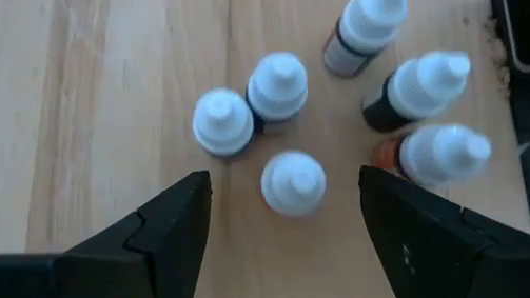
What depth would a depth sensor at the camera report for the white-capped bottle located at (277, 81) in centimetres? Round it.
~9 centimeters
If I'm looking through this camera, how far away is the white cap located at (294, 176) in centimetres? Round it.
~8 centimeters
width check, the white cap located at (294, 176) vs 3 centimeters: is it wider
No
